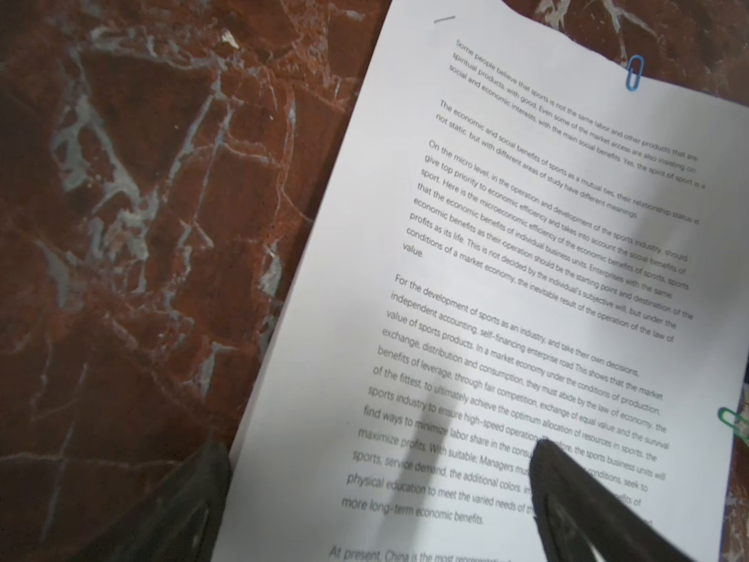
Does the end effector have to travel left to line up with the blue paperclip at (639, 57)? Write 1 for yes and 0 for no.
0
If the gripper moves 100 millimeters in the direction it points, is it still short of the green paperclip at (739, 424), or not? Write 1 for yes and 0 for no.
0
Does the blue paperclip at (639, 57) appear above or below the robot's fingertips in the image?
Above
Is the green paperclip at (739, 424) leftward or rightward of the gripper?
Right
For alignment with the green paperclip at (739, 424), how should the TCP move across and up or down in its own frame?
19.3 centimeters right, then 5.2 centimeters down
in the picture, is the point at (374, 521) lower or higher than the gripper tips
Lower
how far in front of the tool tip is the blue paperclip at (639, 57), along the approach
Approximately 15.6 centimeters
